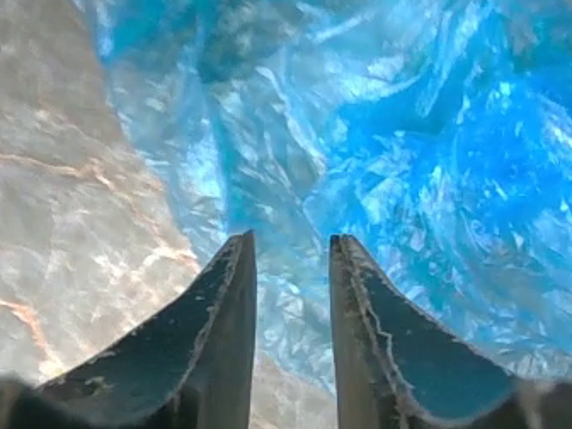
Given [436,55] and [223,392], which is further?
[436,55]

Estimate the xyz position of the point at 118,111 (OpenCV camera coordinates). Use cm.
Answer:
(-6.7, -4.1, 29.3)

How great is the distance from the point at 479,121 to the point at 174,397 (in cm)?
20.1

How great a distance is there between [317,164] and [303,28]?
0.056 m

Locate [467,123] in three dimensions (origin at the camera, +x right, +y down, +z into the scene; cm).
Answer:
(6.2, -3.1, 25.0)

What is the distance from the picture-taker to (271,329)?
0.919ft

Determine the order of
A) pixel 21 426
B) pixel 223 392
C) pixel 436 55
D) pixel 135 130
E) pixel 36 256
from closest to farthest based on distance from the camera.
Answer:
pixel 21 426, pixel 223 392, pixel 436 55, pixel 135 130, pixel 36 256

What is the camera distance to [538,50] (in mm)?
258

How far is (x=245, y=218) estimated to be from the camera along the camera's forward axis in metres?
0.277

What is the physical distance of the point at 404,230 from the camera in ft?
0.835

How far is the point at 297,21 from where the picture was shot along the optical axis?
0.286 meters

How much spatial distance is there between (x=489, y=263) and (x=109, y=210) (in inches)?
5.97

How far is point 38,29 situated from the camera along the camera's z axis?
1.053 ft

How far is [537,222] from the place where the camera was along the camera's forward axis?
0.808 feet

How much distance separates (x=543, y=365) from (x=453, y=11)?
126 mm

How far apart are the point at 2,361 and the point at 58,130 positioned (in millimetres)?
98

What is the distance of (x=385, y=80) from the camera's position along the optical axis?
0.838ft

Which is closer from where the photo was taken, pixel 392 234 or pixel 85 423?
pixel 85 423

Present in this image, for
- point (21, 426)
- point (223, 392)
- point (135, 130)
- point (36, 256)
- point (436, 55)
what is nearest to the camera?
point (21, 426)

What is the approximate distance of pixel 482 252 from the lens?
25.2cm

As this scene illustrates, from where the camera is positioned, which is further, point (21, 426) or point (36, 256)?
point (36, 256)

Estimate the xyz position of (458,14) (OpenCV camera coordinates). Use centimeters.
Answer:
(5.7, -6.7, 23.9)

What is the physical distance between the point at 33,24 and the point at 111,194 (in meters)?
0.088
